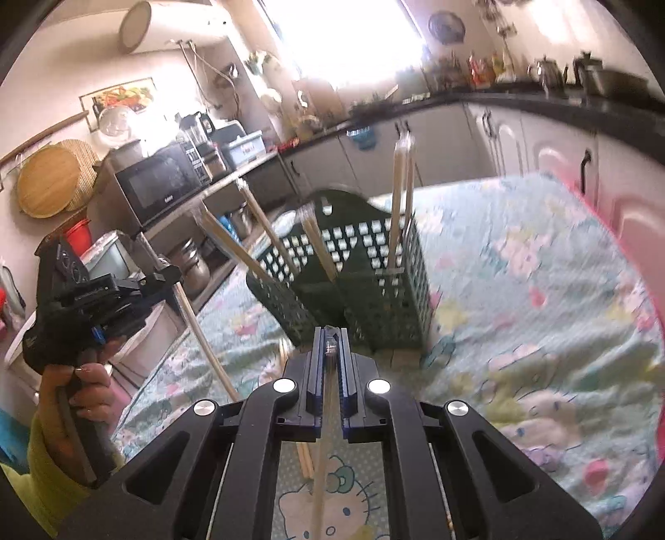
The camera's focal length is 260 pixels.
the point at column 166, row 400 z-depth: 0.315m
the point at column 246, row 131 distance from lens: 1.778m
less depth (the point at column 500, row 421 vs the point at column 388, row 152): The point at column 500, row 421
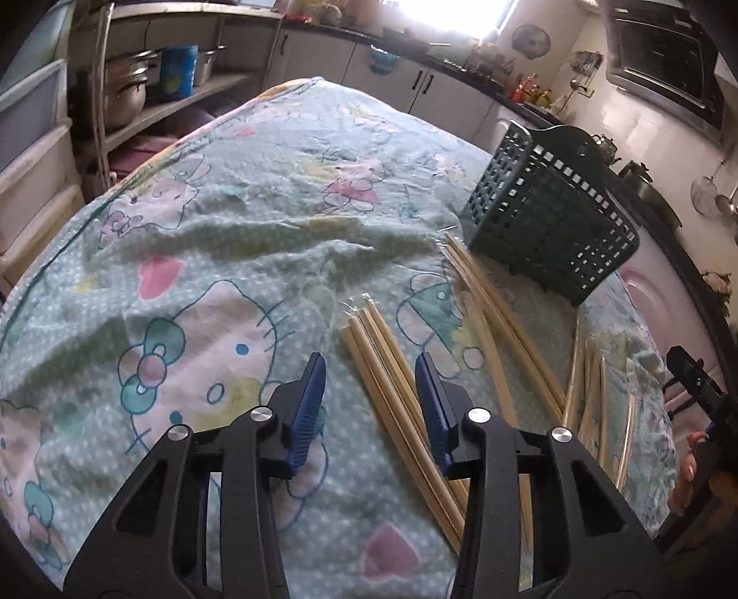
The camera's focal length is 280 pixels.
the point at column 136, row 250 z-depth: 0.132m
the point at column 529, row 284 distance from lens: 0.257m
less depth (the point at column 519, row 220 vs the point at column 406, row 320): The point at column 406, row 320
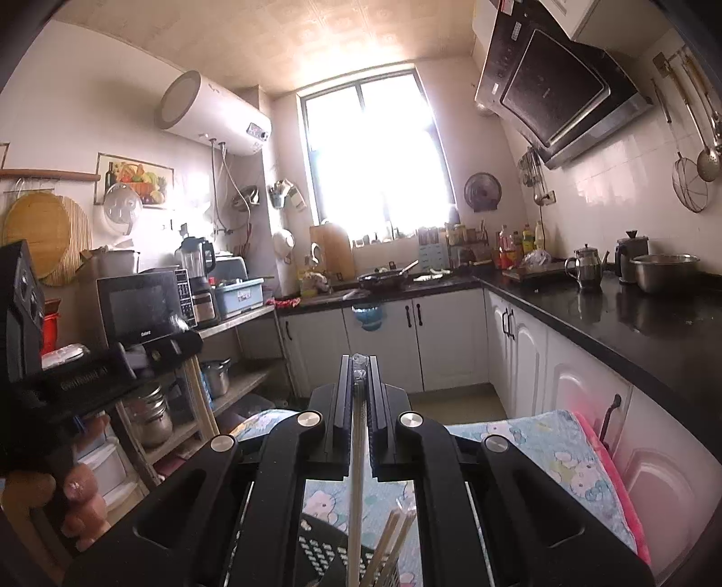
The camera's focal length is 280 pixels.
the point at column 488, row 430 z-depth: 0.467m
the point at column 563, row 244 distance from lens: 1.285m
